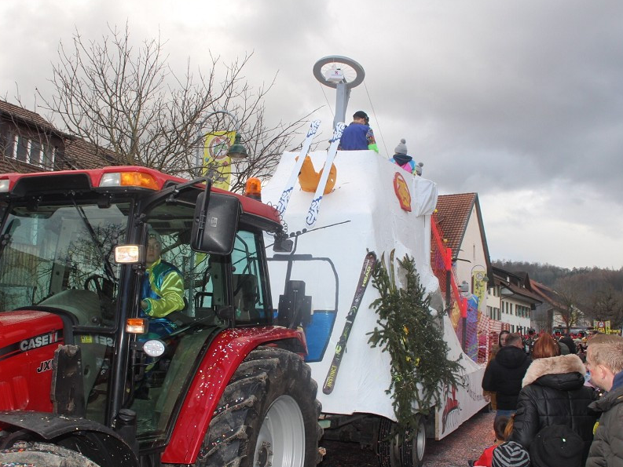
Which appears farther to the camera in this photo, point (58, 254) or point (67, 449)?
point (58, 254)

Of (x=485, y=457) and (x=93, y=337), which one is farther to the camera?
(x=485, y=457)

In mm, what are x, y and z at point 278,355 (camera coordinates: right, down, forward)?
(-209, 770, 3951)

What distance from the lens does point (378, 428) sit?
20.2 feet

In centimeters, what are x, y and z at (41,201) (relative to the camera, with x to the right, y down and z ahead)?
(-153, -18, 349)

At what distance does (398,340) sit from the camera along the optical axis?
5.95m

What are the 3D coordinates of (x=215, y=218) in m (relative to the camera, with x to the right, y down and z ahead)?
(-0.47, -0.07, 3.06)

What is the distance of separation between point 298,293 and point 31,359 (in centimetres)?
267

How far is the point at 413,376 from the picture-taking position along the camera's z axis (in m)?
6.05

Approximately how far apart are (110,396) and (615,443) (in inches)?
94.4

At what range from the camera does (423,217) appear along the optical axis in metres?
7.61

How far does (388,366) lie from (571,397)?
6.93 ft

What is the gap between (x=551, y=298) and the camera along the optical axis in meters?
67.6

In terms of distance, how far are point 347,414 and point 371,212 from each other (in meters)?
1.93

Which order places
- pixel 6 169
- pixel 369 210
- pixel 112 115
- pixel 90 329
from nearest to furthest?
1. pixel 90 329
2. pixel 369 210
3. pixel 112 115
4. pixel 6 169

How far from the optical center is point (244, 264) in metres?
4.32

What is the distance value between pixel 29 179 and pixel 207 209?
1152 millimetres

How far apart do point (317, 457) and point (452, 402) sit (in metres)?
3.22

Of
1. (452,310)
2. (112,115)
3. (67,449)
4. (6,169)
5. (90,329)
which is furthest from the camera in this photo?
(6,169)

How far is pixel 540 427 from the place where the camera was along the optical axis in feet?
12.7

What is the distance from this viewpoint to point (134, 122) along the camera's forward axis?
10140mm

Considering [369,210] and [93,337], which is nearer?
[93,337]

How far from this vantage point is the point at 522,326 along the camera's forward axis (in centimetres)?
5638
